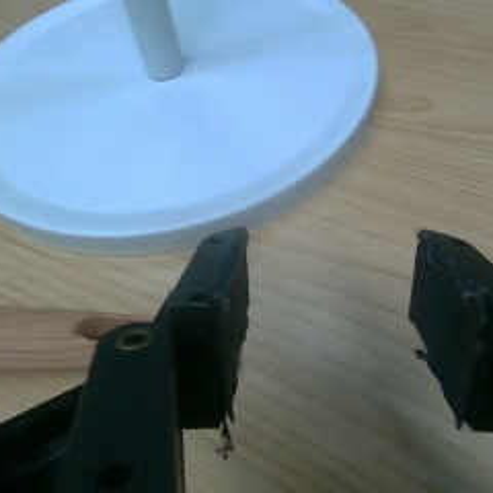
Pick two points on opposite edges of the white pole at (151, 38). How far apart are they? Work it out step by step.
Actual size ≈ 1.7 cm
Edge pixels: (138, 42), (173, 32)
Size in the image = √((173 - 138)² + (42 - 32)²) = 36 px
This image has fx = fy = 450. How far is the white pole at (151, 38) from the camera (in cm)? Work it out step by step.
Depth = focal length · actual size / size in the image = 450 · 1.7 / 36 = 21.2 cm
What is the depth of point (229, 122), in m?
0.198
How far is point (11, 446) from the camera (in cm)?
6.2
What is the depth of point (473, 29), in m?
0.241
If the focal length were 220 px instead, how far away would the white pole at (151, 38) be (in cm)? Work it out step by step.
Depth = focal length · actual size / size in the image = 220 · 1.7 / 36 = 10.4 cm
